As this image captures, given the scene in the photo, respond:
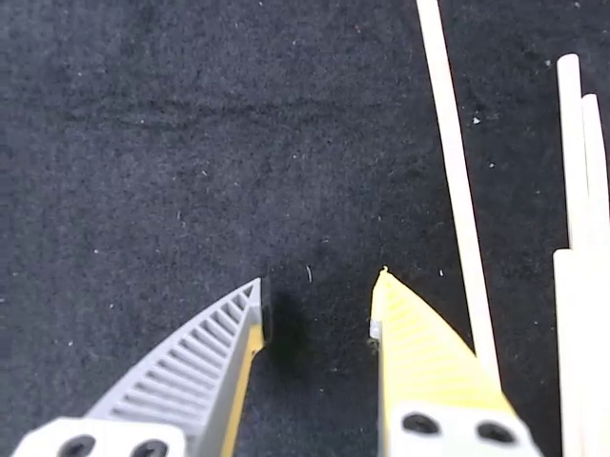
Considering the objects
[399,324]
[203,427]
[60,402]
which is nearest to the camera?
[203,427]

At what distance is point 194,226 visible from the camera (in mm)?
138

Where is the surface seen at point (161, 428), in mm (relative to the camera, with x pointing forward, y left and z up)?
(74, 25, -34)

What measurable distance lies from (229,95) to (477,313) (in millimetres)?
108

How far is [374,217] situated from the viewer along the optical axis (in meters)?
0.14

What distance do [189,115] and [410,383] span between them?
0.11 metres

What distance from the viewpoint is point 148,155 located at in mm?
140

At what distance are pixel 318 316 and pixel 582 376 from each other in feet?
0.28

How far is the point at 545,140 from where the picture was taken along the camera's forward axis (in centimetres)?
14.4

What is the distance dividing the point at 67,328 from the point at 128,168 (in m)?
0.05

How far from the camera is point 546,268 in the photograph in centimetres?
14.0

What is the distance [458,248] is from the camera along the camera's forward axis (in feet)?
0.46

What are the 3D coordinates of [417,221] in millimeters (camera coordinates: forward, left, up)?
(140, -37, 2)

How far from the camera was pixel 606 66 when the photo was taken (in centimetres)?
14.6

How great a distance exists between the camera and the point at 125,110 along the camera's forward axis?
0.464 ft

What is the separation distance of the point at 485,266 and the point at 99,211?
0.12 metres

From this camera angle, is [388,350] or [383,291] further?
[383,291]

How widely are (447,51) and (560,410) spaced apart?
0.12 m

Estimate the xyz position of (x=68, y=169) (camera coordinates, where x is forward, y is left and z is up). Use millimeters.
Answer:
(139, 76, 19)

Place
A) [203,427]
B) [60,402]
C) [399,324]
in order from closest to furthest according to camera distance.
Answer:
[203,427] < [399,324] < [60,402]

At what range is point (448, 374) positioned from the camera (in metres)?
0.09

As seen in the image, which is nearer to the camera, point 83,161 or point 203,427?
point 203,427

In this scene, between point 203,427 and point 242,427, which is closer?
point 203,427
